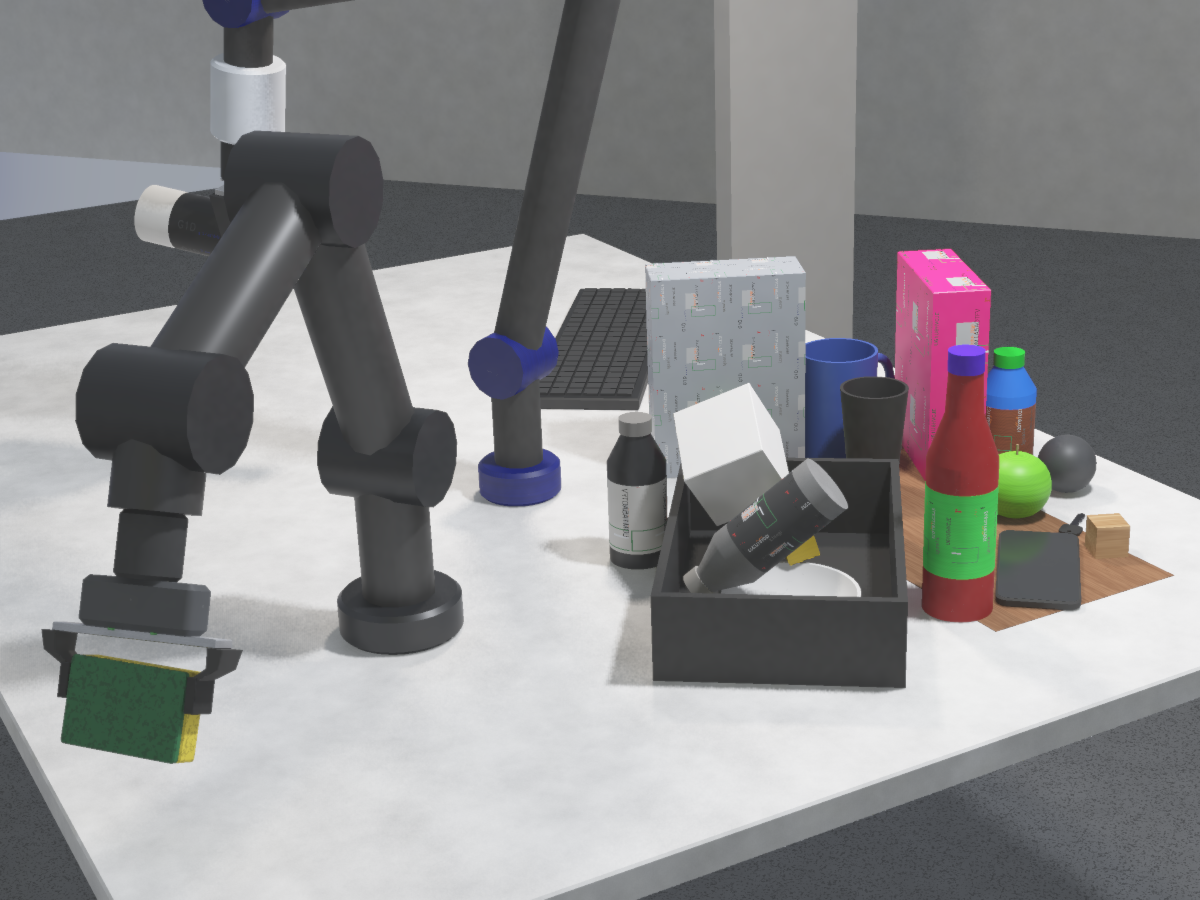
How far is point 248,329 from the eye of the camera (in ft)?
4.206

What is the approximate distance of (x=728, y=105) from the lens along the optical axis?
3.212 metres

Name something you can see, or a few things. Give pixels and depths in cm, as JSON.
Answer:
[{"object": "box", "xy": [729, 452], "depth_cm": 159.3}, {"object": "key", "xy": [1073, 526], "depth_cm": 174.1}]

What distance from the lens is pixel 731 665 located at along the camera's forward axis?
148.1 centimetres

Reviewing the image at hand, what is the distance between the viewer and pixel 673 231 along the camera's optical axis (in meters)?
5.307

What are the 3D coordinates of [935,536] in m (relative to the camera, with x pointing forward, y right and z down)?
(1.556, 0.279, 0.072)

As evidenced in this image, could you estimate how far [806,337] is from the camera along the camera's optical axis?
2309 mm

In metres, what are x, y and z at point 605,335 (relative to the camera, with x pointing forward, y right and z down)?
(2.290, 0.007, -0.140)

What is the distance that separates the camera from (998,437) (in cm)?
184.6

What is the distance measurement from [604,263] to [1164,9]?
9.187ft

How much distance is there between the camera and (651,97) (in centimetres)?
556.0

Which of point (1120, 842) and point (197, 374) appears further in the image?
point (1120, 842)

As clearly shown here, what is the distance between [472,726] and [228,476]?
61.0 cm

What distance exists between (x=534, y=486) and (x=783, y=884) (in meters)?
0.761

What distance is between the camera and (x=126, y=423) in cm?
122.4

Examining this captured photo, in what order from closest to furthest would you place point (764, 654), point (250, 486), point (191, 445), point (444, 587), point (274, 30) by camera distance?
1. point (191, 445)
2. point (764, 654)
3. point (444, 587)
4. point (250, 486)
5. point (274, 30)

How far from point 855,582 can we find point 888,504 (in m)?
0.162

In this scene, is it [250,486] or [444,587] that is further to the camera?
[250,486]
